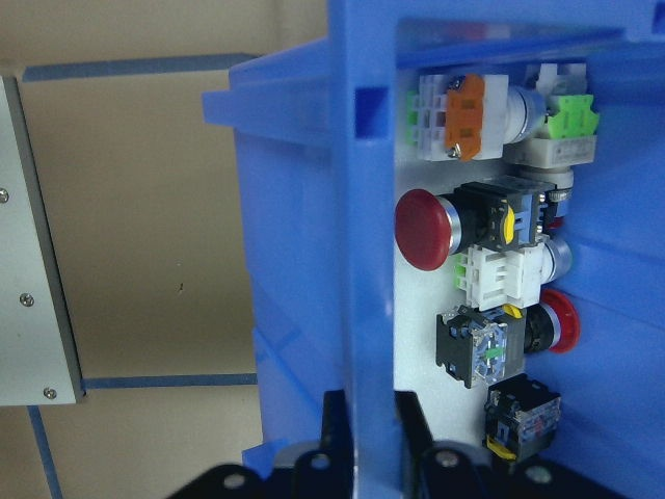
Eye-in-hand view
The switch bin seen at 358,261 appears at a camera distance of 115 millimeters.
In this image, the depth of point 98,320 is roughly 381 millimeters.
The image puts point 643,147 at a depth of 239 millimeters.
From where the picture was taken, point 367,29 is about 101 millimeters away.
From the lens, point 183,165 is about 345 millimeters away.
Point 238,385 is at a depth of 392 millimeters.
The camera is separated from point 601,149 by 256 millimeters.
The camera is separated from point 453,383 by 300 millimeters.
